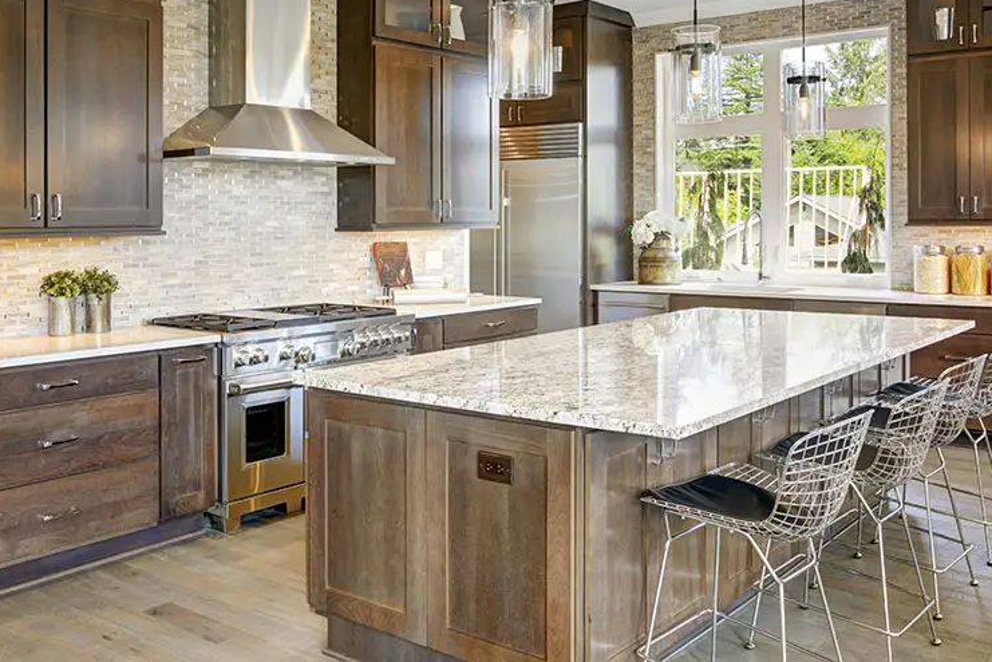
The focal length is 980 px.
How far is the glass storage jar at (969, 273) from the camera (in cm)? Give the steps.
Opposite edges: (969, 244), (969, 296)
Actual span ≈ 30.6 cm
Span in the image = 296 − 244 = 52 px
Distance = focal length × actual span / span in the image = 980 × 30.6 / 52 = 576.7 cm
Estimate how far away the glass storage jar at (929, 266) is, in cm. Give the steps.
Opposite edges: (931, 244), (931, 294)
Actual span ≈ 30.4 cm
Span in the image = 294 − 244 = 50 px
Distance = focal length × actual span / span in the image = 980 × 30.4 / 50 = 595.8 cm
